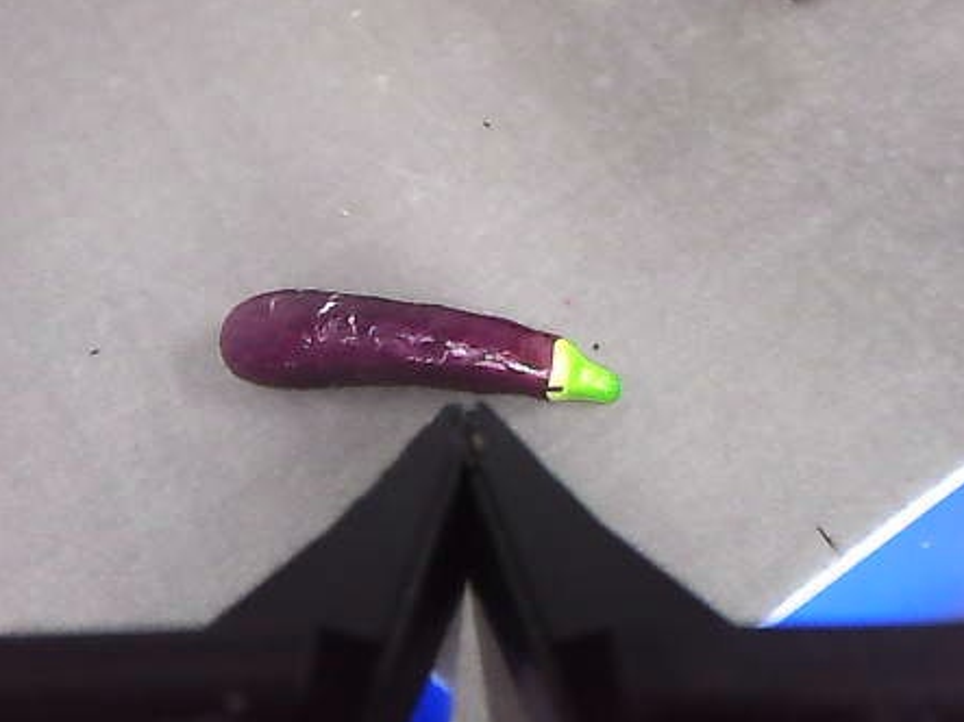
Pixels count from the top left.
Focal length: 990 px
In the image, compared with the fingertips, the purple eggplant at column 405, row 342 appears higher.
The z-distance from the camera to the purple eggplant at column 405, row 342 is 39.9 centimetres.
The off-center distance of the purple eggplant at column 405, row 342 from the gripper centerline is 2.5 centimetres to the left.
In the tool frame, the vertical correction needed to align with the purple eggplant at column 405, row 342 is 10.9 centimetres down.
